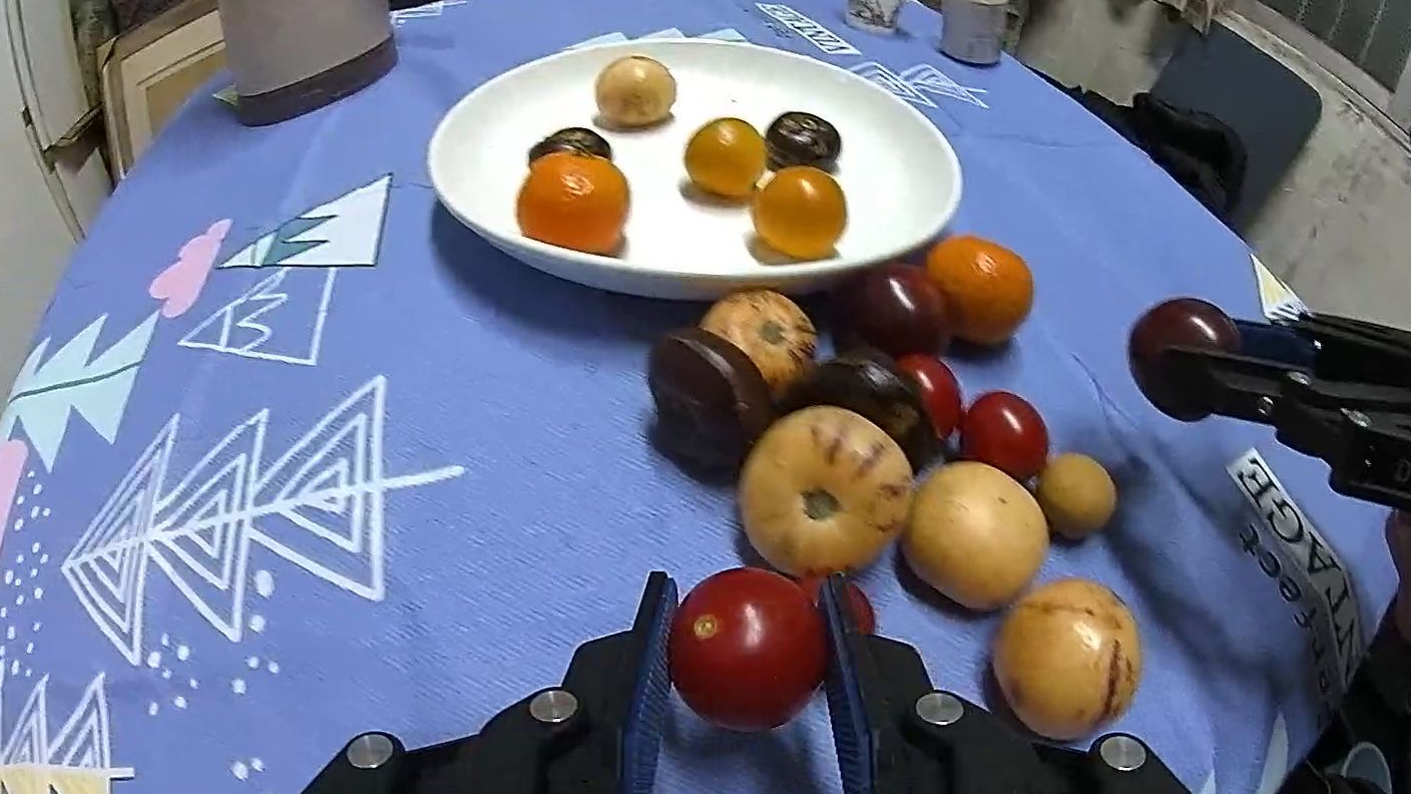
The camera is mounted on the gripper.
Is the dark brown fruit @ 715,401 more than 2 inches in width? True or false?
false

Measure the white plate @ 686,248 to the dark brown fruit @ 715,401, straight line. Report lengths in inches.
4.2 inches

